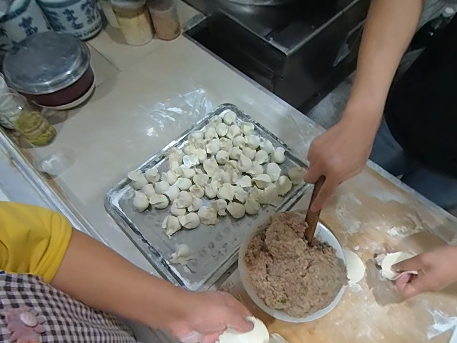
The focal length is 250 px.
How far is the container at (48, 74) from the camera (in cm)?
65.6
